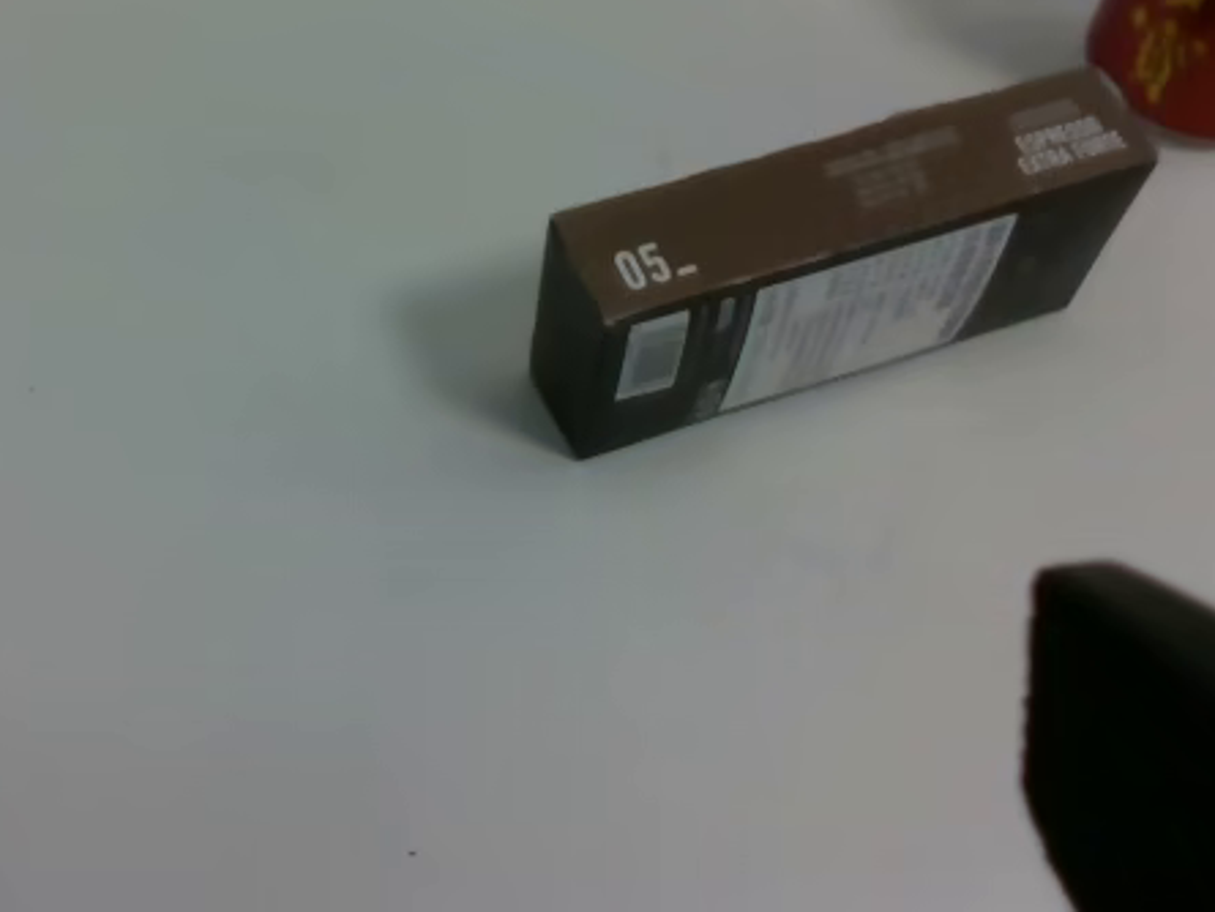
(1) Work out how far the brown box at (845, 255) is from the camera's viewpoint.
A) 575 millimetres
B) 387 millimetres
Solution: B) 387 millimetres
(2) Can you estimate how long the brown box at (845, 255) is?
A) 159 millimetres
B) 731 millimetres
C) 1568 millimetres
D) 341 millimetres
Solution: A) 159 millimetres
